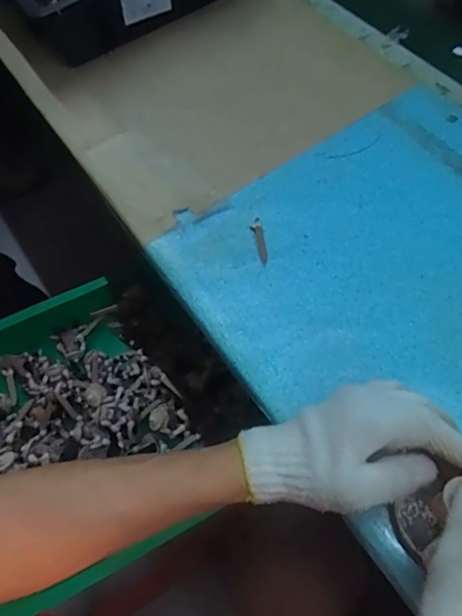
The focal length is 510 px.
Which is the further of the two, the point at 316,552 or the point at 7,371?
the point at 316,552

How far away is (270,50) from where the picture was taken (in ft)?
2.157

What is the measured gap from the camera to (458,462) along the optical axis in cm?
35.4

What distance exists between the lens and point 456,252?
503 millimetres

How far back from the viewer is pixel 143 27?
0.721 metres

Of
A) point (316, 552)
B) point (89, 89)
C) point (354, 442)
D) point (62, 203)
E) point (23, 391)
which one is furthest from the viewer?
point (62, 203)

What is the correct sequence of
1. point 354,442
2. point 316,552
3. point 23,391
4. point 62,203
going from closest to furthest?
1. point 354,442
2. point 23,391
3. point 316,552
4. point 62,203

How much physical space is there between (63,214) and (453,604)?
155.5 cm

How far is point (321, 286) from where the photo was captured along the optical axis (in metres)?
0.502

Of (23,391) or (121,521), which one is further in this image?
(23,391)

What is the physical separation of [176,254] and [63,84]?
334 millimetres

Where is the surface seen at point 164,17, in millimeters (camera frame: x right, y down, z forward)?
(-95, -416, 721)

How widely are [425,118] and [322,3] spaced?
0.289 m

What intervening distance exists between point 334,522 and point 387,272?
696 mm

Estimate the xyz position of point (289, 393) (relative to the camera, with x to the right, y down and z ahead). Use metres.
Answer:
(0.053, 0.075, 0.457)

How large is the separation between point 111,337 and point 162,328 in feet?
0.269

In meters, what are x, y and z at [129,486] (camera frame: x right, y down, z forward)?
(-0.069, 0.122, 0.365)

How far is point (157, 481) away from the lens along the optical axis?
37.1 cm

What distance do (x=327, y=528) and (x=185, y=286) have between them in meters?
0.720

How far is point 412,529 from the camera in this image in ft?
1.250

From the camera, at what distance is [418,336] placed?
1.527 feet

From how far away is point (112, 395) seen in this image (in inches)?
27.75

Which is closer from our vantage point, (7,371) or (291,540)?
(7,371)
